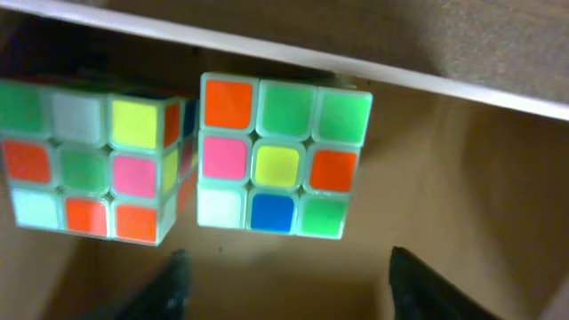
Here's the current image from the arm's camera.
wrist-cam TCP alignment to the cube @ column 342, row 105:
0.8 in to the right and 1.9 in up
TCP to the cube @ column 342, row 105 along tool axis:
0.9 in
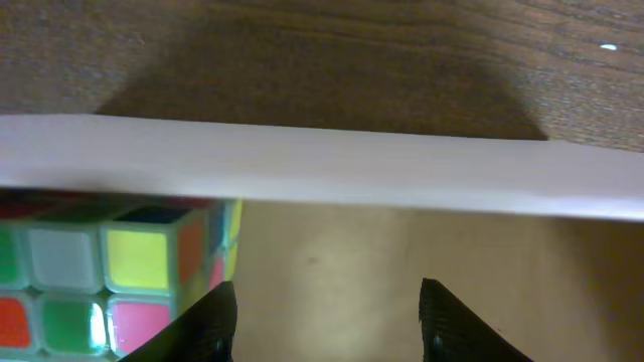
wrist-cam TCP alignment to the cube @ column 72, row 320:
2.8 in to the left and 0.2 in down
